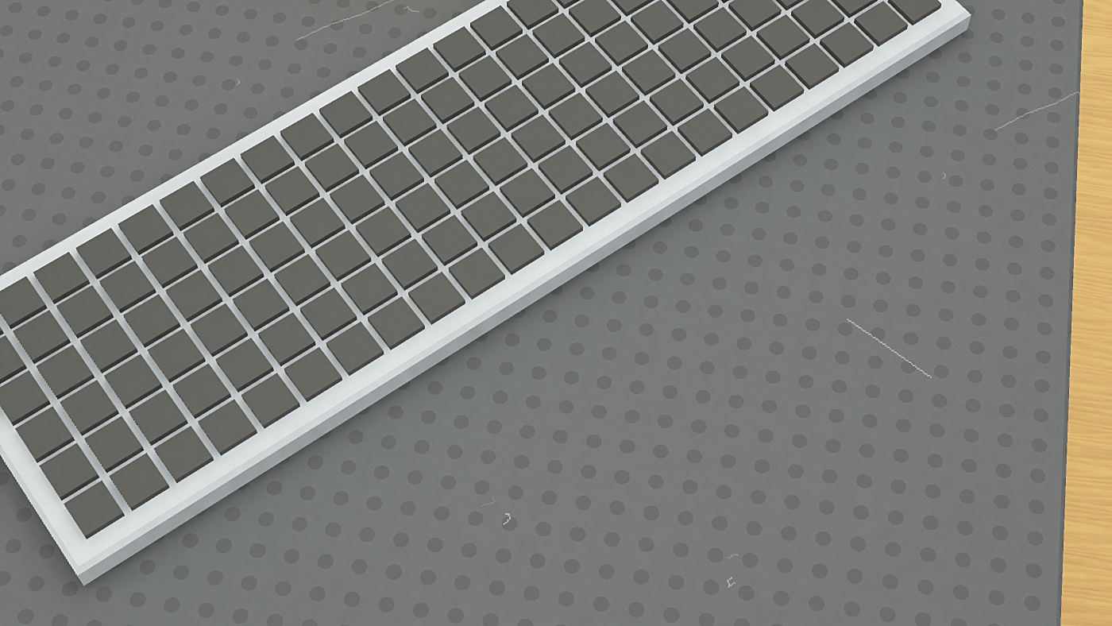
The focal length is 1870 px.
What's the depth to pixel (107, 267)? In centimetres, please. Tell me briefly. The scene depth at pixel (107, 267) is 73.8 cm.
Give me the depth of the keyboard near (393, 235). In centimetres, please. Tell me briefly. The keyboard near (393, 235) is at a depth of 74.4 cm.
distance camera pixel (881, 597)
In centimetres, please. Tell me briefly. The camera sees pixel (881, 597) at a depth of 68.5 cm.
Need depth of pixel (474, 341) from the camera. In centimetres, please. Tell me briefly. The distance from the camera to pixel (474, 341) is 73.9 cm.
